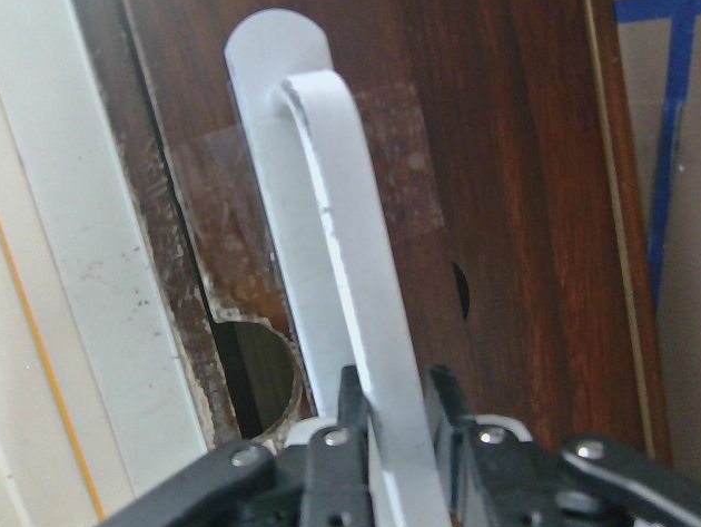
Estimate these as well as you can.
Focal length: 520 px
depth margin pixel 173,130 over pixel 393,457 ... 2.6 cm
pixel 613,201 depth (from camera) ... 22.8 cm
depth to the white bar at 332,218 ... 13.0 cm
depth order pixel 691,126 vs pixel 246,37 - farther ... pixel 691,126
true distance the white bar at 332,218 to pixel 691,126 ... 16.3 cm
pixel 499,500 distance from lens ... 8.1 cm
